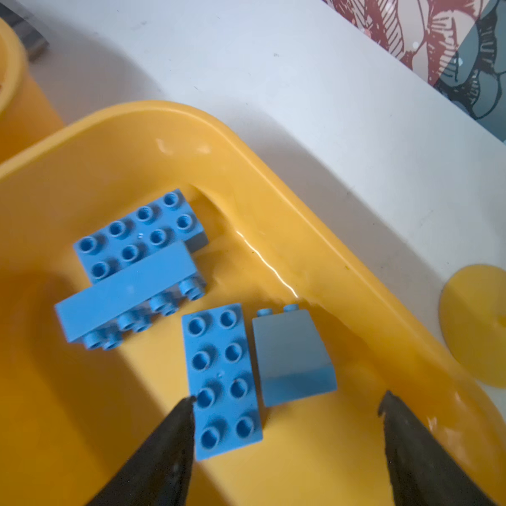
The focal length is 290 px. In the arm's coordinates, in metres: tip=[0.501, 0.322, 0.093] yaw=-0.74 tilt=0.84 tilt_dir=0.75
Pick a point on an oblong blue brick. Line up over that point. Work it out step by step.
Oblong blue brick: at (223, 380)
Where the gripper would land: (282, 402)
Gap right in the picture ≈ -0.027 m
Gap up in the picture ≈ 0.008 m
Picture right, in the arm's axes = (cos(yaw), sin(yaw)) = (cos(-0.74), sin(-0.74)) = (0.738, -0.674)
Picture up, in the arm's axes = (-sin(yaw), cos(yaw)) = (0.674, 0.738)
Move = gap right * picture right + gap up * picture up = -0.027 * (0.738, -0.674) + 0.008 * (0.674, 0.738) = (-0.015, 0.024) m
New position = tip + move = (0.501, 0.322) + (-0.015, 0.024) = (0.486, 0.346) m
Distance to move = sqrt((-0.015)^2 + 0.024^2) = 0.028 m
Already lined up (within 0.02 m)? 0.028 >= 0.02, so no
